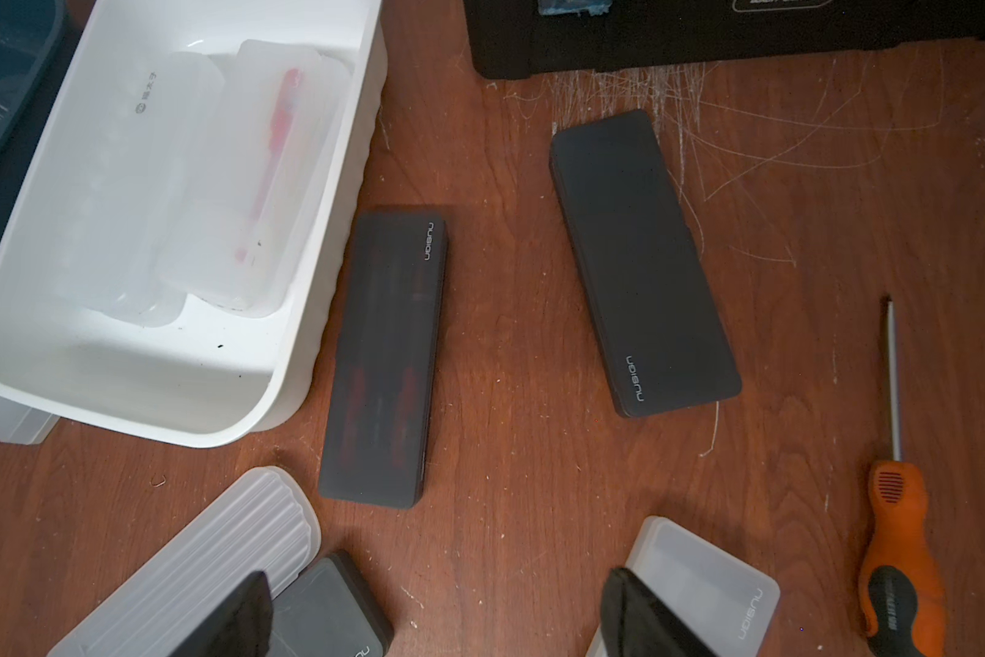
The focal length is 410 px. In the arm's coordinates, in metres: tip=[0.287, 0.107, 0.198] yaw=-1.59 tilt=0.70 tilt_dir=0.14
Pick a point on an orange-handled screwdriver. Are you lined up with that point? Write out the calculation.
Orange-handled screwdriver: pixel (896, 558)
Spot straight below the gripper: (479, 508)
Error right in the picture: about 0.223 m
Error up in the picture: about -0.016 m
Picture right, in the arm's axes = (cos(yaw), sin(yaw)) = (cos(-1.59), sin(-1.59)) = (-0.019, -1.000)
Picture up, in the arm's axes = (-sin(yaw), cos(yaw)) = (1.000, -0.019)
Move = error right * picture right + error up * picture up = 0.223 * (-0.019, -1.000) + (-0.016) * (1.000, -0.019) = (-0.020, -0.223) m
Goal = tip + move = (0.287, 0.107) + (-0.020, -0.223) = (0.267, -0.116) m
Distance to move = sqrt((-0.020)^2 + (-0.223)^2) = 0.224 m
Lined up (within 0.02 m)? 0.224 >= 0.02, so no
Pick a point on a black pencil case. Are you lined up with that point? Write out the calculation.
Black pencil case: pixel (383, 361)
Spot straight below the gripper: (479, 508)
Error right in the picture: about -0.065 m
Error up in the picture: about 0.093 m
Picture right, in the arm's axes = (cos(yaw), sin(yaw)) = (cos(-1.59), sin(-1.59)) = (-0.019, -1.000)
Picture up, in the arm's axes = (-sin(yaw), cos(yaw)) = (1.000, -0.019)
Move = error right * picture right + error up * picture up = -0.065 * (-0.019, -1.000) + 0.093 * (1.000, -0.019) = (0.094, 0.063) m
Goal = tip + move = (0.287, 0.107) + (0.094, 0.063) = (0.381, 0.170) m
Distance to move = sqrt(0.094^2 + 0.063^2) = 0.113 m
Lined up (within 0.02 m)? 0.113 >= 0.02, so no
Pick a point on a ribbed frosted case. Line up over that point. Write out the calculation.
Ribbed frosted case: pixel (180, 604)
Spot straight below the gripper: (479, 508)
Error right in the picture: about -0.205 m
Error up in the picture: about -0.062 m
Picture right, in the arm's axes = (cos(yaw), sin(yaw)) = (cos(-1.59), sin(-1.59)) = (-0.019, -1.000)
Picture up, in the arm's axes = (-sin(yaw), cos(yaw)) = (1.000, -0.019)
Move = error right * picture right + error up * picture up = -0.205 * (-0.019, -1.000) + (-0.062) * (1.000, -0.019) = (-0.058, 0.206) m
Goal = tip + move = (0.287, 0.107) + (-0.058, 0.206) = (0.229, 0.313) m
Distance to move = sqrt((-0.058)^2 + 0.206^2) = 0.214 m
Lined up to begin with (within 0.02 m)? 0.214 >= 0.02, so no
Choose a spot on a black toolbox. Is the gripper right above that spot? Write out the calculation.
Black toolbox: pixel (701, 39)
Spot straight below the gripper: (479, 508)
Error right in the picture: about 0.162 m
Error up in the picture: about 0.302 m
Picture right, in the arm's axes = (cos(yaw), sin(yaw)) = (cos(-1.59), sin(-1.59)) = (-0.019, -1.000)
Picture up, in the arm's axes = (-sin(yaw), cos(yaw)) = (1.000, -0.019)
Move = error right * picture right + error up * picture up = 0.162 * (-0.019, -1.000) + 0.302 * (1.000, -0.019) = (0.299, -0.168) m
Goal = tip + move = (0.287, 0.107) + (0.299, -0.168) = (0.586, -0.061) m
Distance to move = sqrt(0.299^2 + (-0.168)^2) = 0.343 m
Lined up (within 0.02 m)? 0.343 >= 0.02, so no
